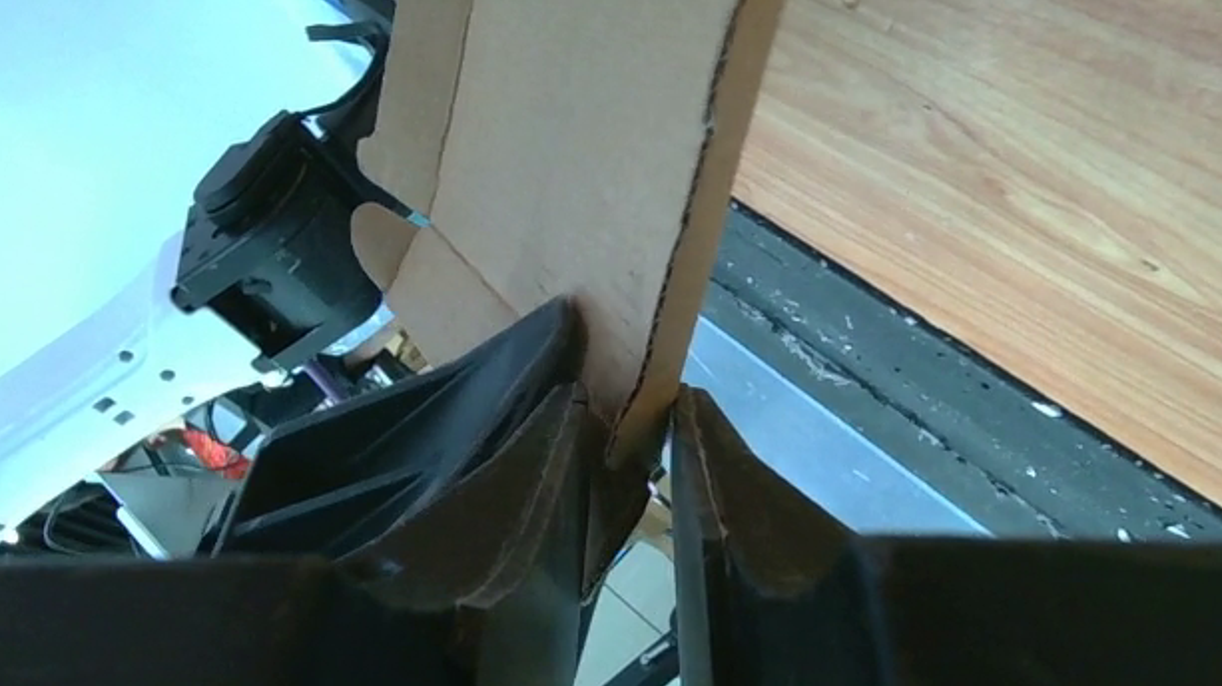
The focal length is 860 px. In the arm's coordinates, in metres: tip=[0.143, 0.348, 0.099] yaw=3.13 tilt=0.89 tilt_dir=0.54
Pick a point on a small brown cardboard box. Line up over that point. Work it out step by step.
Small brown cardboard box: at (587, 4)
Spot straight below the gripper: (917, 87)
Offset right in the picture: about -0.051 m
Offset up in the picture: about 0.012 m
Picture right, in the arm's axes = (cos(yaw), sin(yaw)) = (cos(3.13), sin(3.13)) = (-1.000, 0.012)
Picture up, in the arm's axes = (-sin(yaw), cos(yaw)) = (-0.012, -1.000)
Move = offset right * picture right + offset up * picture up = -0.051 * (-1.000, 0.012) + 0.012 * (-0.012, -1.000) = (0.051, -0.013) m
Goal = tip + move = (0.143, 0.348) + (0.051, -0.013) = (0.194, 0.335) m
Length of the move = sqrt(0.051^2 + (-0.013)^2) = 0.053 m
Lined up already (within 0.02 m)? 0.053 >= 0.02, so no
